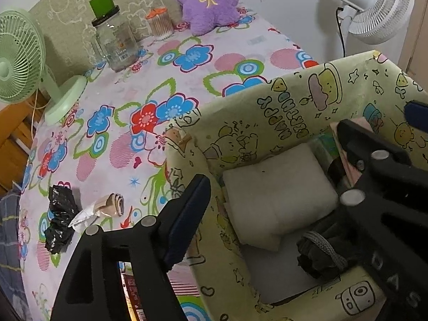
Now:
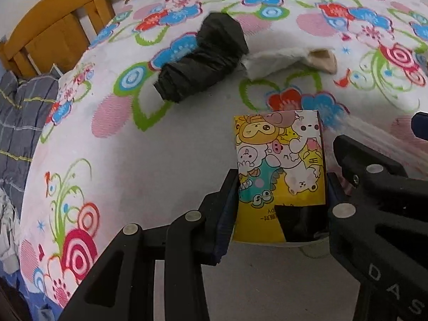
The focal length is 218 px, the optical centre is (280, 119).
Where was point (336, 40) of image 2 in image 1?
[129, 171]
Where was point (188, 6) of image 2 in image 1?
[61, 144]
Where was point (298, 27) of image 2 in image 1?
[109, 160]
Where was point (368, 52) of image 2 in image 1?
[151, 175]
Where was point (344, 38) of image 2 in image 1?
[136, 163]
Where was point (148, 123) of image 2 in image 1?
[56, 262]
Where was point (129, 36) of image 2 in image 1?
[36, 183]
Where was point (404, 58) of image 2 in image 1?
hidden
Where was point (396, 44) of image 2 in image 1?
hidden
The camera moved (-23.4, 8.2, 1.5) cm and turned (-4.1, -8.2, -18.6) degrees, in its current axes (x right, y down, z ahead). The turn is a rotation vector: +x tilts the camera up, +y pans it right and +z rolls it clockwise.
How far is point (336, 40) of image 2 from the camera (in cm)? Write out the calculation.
Match in image 1: (129, 171)
Lens distortion: too large to triangulate
Depth by eye: about 24.0 cm
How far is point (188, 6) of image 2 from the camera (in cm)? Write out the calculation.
Match in image 1: (61, 144)
Lens distortion: too large to triangulate
Depth by eye: about 30.3 cm
